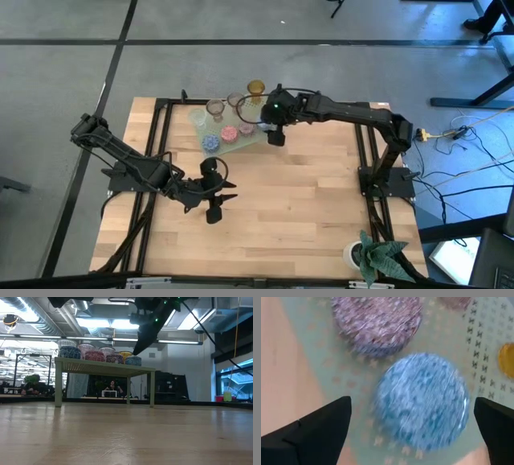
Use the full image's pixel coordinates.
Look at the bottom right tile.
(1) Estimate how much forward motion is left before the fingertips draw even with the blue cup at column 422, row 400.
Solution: 0.007 m
